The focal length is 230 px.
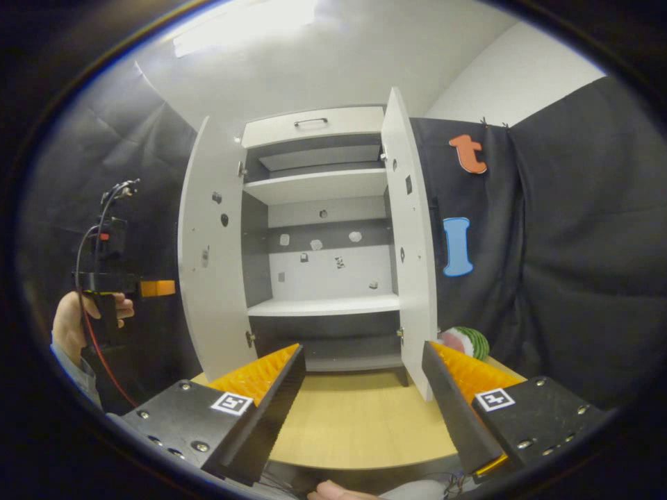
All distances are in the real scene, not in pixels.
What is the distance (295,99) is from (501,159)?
2139 millimetres

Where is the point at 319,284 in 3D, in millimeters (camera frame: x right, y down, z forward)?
(-62, 164, 933)

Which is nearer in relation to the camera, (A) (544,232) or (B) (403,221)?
(B) (403,221)

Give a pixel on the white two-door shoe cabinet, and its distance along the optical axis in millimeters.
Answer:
(322, 208), 942 millimeters

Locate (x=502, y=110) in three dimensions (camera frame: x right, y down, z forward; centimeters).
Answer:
(107.9, -110.4, 88.2)

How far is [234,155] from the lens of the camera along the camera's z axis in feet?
1.943

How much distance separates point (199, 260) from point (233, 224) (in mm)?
209

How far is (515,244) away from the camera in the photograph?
2.819 ft

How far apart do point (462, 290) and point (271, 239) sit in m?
0.936

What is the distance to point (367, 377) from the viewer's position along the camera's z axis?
0.687 metres

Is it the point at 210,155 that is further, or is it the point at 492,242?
the point at 492,242

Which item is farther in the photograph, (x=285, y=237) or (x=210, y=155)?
(x=285, y=237)

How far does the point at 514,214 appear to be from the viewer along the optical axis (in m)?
0.850

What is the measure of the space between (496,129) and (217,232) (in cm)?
148.0

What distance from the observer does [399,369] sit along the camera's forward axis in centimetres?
70.9

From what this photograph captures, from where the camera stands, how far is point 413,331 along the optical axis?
458 mm

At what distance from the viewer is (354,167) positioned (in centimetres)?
89.9

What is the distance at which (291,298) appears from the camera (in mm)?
937
